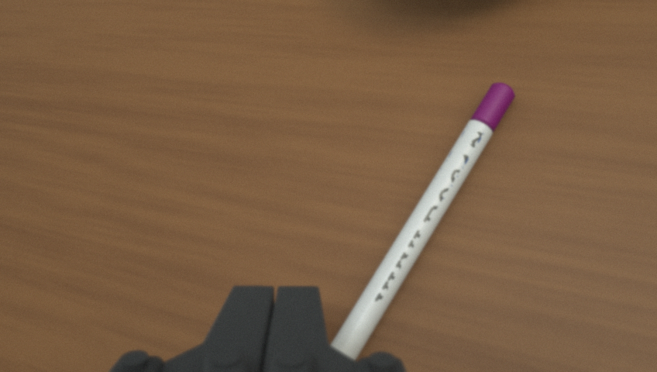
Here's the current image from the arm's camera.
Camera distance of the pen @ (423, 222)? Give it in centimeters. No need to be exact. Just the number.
15
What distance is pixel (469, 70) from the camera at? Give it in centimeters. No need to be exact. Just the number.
17
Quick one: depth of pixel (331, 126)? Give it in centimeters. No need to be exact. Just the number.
18
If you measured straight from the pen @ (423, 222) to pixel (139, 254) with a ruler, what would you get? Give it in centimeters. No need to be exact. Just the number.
9
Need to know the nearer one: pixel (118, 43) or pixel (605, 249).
pixel (605, 249)
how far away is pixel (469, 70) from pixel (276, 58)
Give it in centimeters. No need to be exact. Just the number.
7
